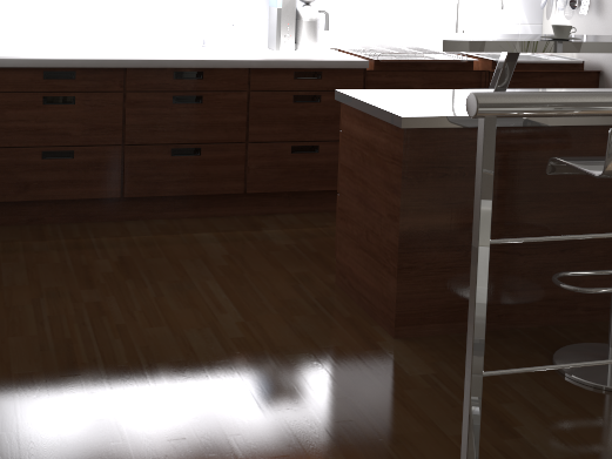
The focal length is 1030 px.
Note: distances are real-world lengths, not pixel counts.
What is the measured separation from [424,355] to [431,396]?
326 mm

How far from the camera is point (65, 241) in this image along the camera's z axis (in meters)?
4.73

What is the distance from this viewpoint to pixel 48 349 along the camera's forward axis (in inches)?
139

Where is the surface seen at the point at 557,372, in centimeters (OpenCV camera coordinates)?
(82, 46, 352)

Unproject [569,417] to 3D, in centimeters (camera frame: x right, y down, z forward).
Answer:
(78, 54, 320)

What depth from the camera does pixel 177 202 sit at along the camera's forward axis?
516 cm

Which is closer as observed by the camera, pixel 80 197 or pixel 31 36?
pixel 80 197

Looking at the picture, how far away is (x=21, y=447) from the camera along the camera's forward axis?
2.88 m

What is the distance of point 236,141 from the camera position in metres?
5.14

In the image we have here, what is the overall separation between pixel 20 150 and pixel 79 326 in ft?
4.62

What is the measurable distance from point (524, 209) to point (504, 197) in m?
0.09

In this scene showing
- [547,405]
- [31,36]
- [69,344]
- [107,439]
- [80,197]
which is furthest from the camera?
[31,36]

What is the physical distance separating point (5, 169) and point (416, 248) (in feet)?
7.05

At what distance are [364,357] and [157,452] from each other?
919mm

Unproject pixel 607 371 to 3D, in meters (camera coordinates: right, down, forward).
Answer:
(0.98, 0.45, 3.49)

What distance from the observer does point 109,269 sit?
4363 millimetres

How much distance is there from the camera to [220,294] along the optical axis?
13.5 feet

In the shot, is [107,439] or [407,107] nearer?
[107,439]

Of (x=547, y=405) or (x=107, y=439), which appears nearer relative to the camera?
(x=107, y=439)

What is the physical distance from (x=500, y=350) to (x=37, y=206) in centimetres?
238

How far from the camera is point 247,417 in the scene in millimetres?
3107

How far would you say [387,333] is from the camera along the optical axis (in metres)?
3.79

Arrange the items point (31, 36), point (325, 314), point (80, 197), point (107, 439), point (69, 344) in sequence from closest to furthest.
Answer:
point (107, 439), point (69, 344), point (325, 314), point (80, 197), point (31, 36)
